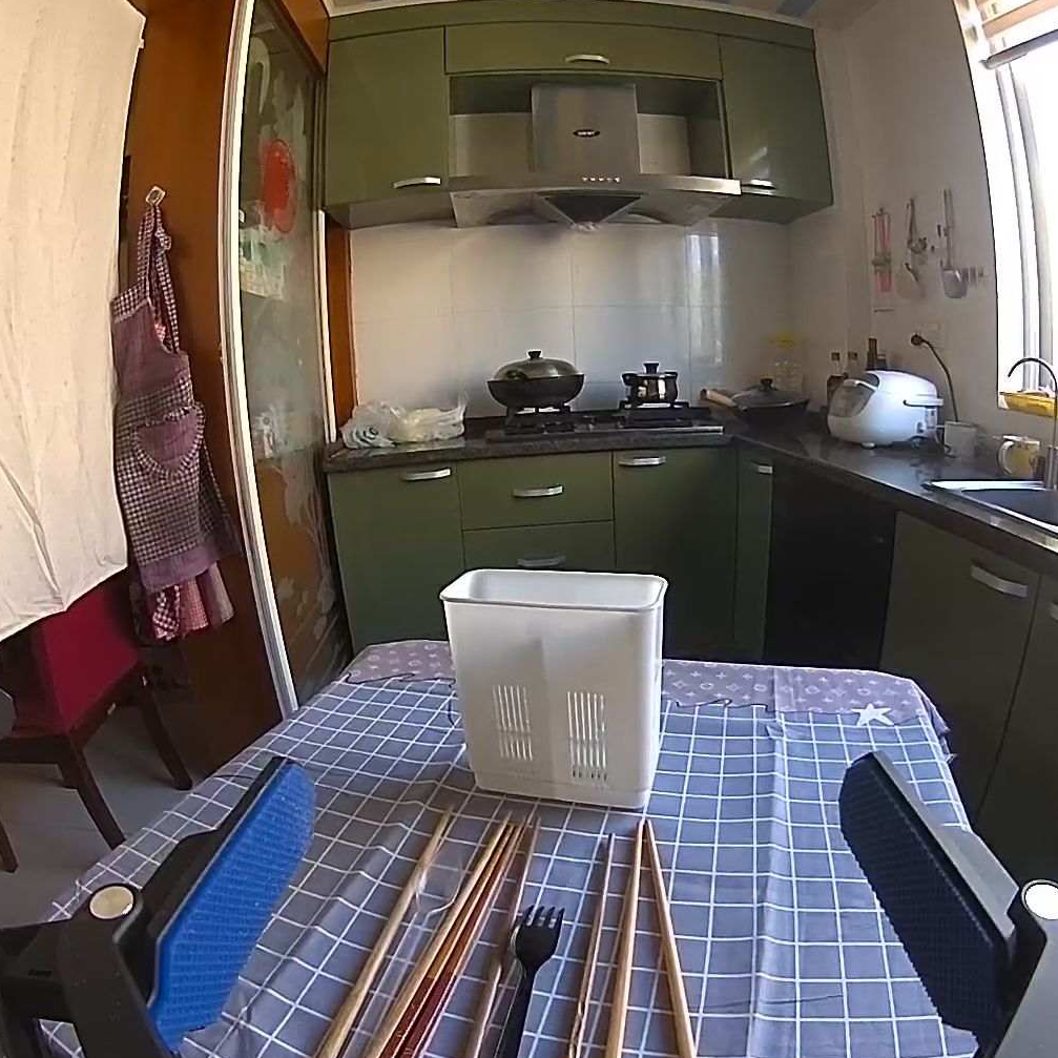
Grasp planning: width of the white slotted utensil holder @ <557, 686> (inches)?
~5.5 inches
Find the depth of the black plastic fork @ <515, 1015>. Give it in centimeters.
~27.9 centimeters
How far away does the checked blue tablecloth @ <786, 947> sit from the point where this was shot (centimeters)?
~30.9 centimeters
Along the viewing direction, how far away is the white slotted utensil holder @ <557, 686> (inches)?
~16.5 inches
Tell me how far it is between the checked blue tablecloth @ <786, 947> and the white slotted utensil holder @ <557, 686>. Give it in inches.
~8.6 inches
